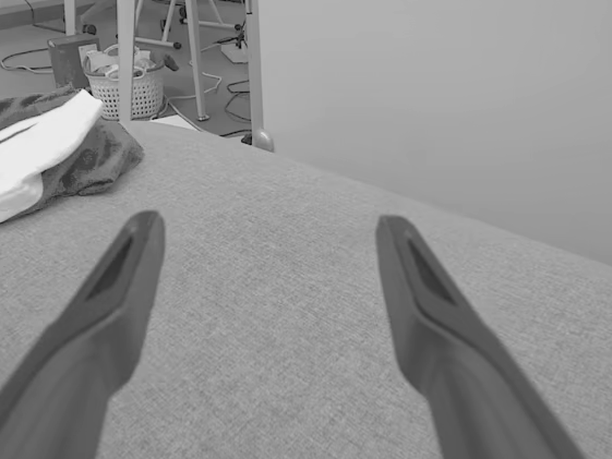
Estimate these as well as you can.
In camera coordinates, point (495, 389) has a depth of 7.4 cm.
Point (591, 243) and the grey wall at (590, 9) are 22.5 cm apart.
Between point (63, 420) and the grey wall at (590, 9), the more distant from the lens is the grey wall at (590, 9).
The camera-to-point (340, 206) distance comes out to 39.9 cm.
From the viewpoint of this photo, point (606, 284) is 33.4 cm away.
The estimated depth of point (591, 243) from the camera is 55.9 cm.
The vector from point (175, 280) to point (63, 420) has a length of 24.6 cm.
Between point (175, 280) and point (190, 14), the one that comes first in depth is point (175, 280).
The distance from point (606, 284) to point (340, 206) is 16.9 cm.
